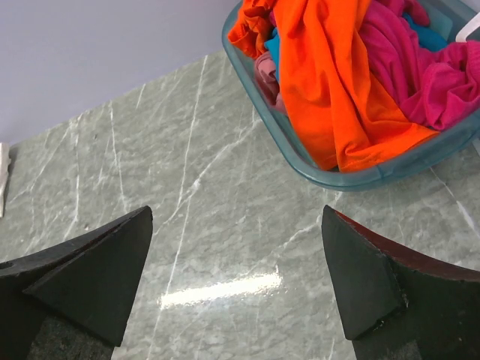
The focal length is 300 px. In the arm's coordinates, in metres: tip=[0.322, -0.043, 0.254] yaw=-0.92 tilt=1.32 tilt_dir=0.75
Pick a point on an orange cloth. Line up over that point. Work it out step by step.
Orange cloth: at (252, 29)
Spot straight below the gripper: (322, 271)
Offset right in the picture ≈ -0.041 m
Offset up in the picture ≈ 0.306 m
Picture right, in the arm's axes = (cos(yaw), sin(yaw)) = (cos(-0.92), sin(-0.92)) = (0.606, -0.796)
Picture up, in the arm's axes = (-sin(yaw), cos(yaw)) = (0.796, 0.606)
Move = offset right × picture right + offset up × picture up = -0.041 × (0.606, -0.796) + 0.306 × (0.796, 0.606) = (0.219, 0.218) m
Goal = tip + move = (0.322, -0.043) + (0.219, 0.218) = (0.541, 0.175) m
Length of the move = √(0.219² + 0.218²) = 0.309 m
Lined up to begin with (within 0.02 m)? 0.309 ≥ 0.02, so no
